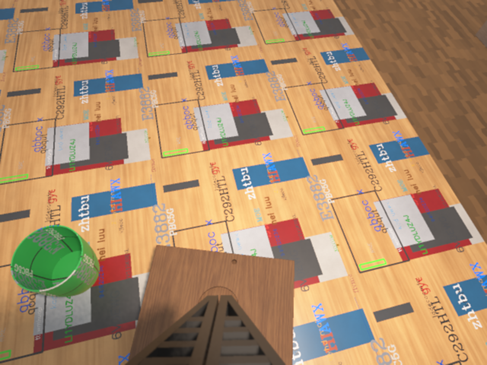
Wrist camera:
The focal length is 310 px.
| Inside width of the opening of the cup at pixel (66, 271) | 63 millimeters |
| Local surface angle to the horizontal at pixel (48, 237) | 88 degrees |
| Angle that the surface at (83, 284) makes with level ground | 83 degrees |
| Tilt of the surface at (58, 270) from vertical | 89 degrees |
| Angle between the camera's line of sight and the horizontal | 61 degrees |
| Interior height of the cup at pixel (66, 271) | 66 millimeters |
